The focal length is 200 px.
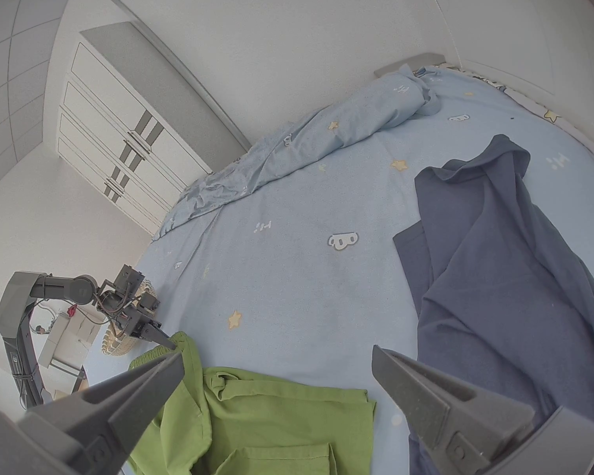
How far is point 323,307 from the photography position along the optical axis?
26.9 cm

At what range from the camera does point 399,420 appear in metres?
0.14

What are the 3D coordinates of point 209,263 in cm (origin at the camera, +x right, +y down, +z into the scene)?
(-24.2, 7.1, 52.7)

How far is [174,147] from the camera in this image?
1.22 meters

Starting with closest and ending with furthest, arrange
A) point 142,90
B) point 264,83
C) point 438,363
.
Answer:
point 438,363 < point 142,90 < point 264,83

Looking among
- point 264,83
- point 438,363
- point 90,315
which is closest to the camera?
point 438,363

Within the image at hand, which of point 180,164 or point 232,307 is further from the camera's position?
point 180,164

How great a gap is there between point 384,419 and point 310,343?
12.5cm

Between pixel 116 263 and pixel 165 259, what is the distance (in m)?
2.16

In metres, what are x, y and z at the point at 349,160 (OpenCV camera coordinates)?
(0.134, -0.191, 0.493)

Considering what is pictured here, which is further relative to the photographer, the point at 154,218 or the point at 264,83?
the point at 154,218

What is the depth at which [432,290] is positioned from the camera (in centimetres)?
19.5

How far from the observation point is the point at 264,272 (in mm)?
380

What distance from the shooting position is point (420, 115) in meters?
0.46

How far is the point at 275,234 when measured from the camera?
1.474ft

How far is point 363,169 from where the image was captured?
0.43 metres

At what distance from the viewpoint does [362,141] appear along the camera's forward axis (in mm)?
528

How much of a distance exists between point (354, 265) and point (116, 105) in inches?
70.42

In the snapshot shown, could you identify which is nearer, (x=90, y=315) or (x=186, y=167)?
(x=186, y=167)

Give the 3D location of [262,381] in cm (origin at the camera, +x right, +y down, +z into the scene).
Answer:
(-3.7, 16.7, 20.0)

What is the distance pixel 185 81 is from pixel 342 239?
1.84 metres

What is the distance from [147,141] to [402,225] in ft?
5.52

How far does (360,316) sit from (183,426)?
0.30 metres
